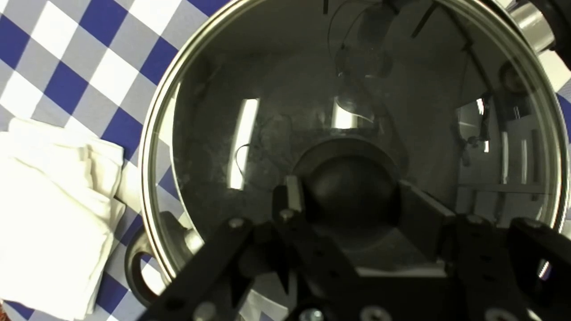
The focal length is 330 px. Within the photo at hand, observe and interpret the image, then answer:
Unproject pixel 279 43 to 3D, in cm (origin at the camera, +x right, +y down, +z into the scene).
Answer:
(-0.5, -7.2, 19.9)

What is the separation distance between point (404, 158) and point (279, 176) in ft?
0.26

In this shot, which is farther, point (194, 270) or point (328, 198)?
point (328, 198)

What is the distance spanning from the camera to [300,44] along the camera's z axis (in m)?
0.20

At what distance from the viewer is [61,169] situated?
0.34 metres

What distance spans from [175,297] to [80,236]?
0.32 meters

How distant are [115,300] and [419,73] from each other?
1.345 ft

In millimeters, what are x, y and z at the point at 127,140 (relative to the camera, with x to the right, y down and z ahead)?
(-173, -23, 355)

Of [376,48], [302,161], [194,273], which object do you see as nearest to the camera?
[194,273]

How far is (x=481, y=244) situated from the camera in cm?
10.6

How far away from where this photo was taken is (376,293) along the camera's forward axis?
83mm

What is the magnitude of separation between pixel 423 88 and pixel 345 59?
0.05 metres

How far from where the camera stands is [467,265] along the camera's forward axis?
9.5 cm

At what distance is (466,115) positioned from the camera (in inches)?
7.67

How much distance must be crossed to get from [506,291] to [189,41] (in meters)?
0.19

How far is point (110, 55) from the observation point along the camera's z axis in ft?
1.12

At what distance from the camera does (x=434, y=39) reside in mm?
190

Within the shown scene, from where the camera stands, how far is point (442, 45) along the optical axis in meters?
0.19

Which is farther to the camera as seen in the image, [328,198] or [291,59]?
[291,59]

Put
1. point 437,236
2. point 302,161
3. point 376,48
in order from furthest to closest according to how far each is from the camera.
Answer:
point 376,48 > point 302,161 > point 437,236

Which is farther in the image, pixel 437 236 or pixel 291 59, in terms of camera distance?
pixel 291 59

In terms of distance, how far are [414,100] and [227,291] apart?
6.16 inches

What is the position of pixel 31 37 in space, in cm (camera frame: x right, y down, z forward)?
(-27.3, -13.3, 35.1)
